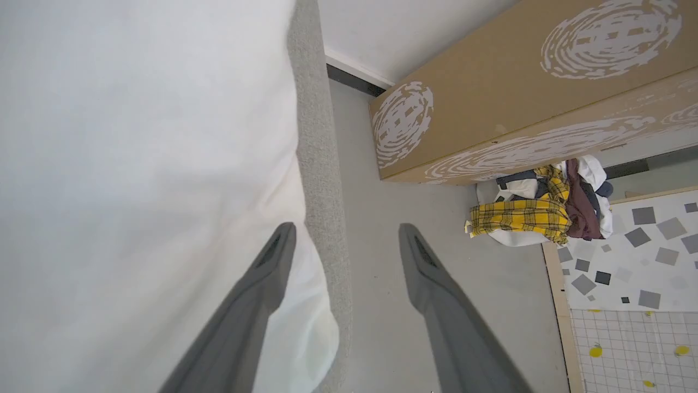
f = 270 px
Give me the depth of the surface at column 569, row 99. 0.417 metres.
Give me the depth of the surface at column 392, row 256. 0.681 metres.
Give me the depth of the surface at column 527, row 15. 0.459 metres.
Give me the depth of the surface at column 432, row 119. 0.616 metres.
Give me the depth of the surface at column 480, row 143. 0.530 metres.
